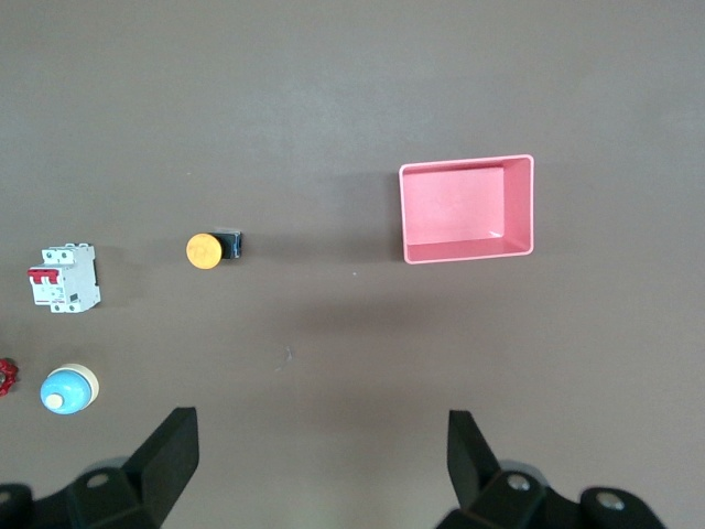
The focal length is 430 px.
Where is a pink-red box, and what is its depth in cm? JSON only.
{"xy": [466, 208], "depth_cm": 53.1}
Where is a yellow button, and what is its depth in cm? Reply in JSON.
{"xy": [204, 250], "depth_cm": 45.9}
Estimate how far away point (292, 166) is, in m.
0.519
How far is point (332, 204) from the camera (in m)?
0.529
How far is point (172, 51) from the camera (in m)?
0.489
